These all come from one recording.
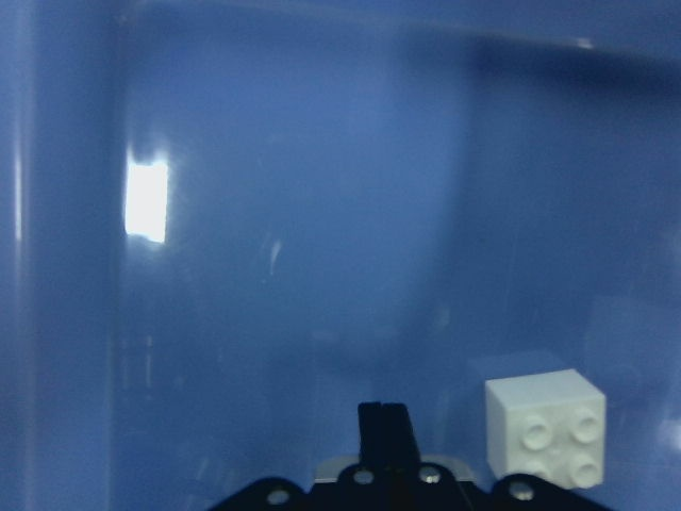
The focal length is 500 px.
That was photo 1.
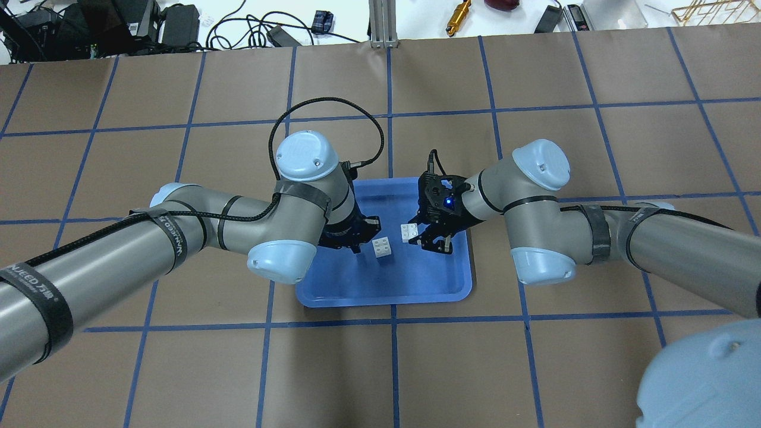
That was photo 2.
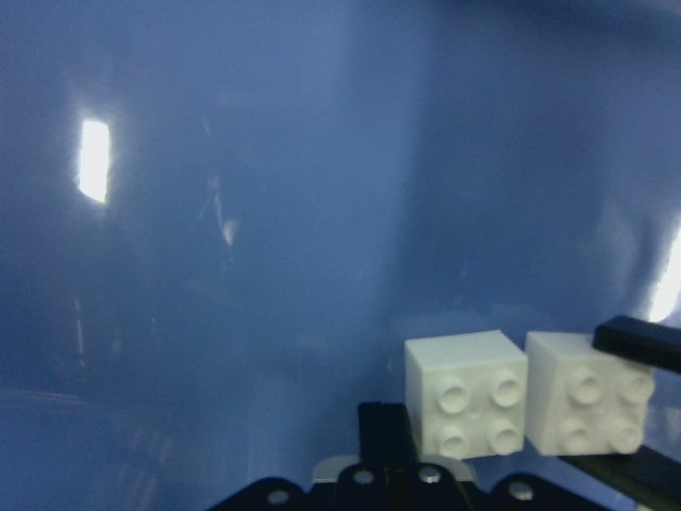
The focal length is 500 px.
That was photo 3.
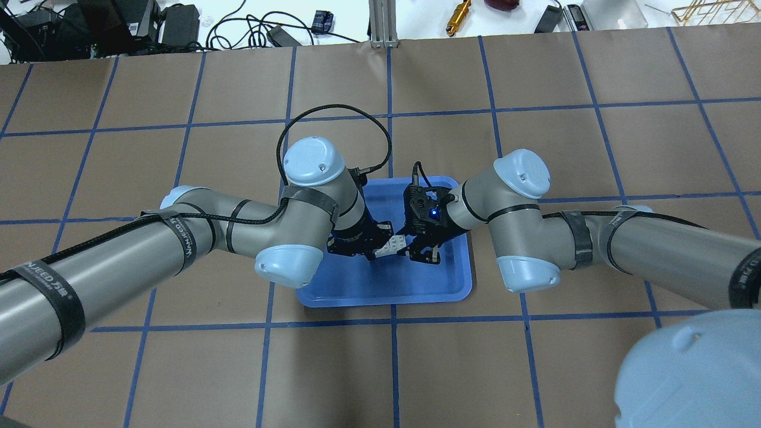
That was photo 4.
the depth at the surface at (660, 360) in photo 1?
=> About 0.187 meters.
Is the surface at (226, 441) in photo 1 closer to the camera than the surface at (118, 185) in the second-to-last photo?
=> No.
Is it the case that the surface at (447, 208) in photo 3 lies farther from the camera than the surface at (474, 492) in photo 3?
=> Yes.
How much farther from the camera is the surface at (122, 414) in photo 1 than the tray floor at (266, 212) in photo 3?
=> 0.028 meters.
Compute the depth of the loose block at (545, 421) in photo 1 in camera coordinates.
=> About 0.161 meters.
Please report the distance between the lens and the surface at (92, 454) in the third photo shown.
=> About 0.166 meters.
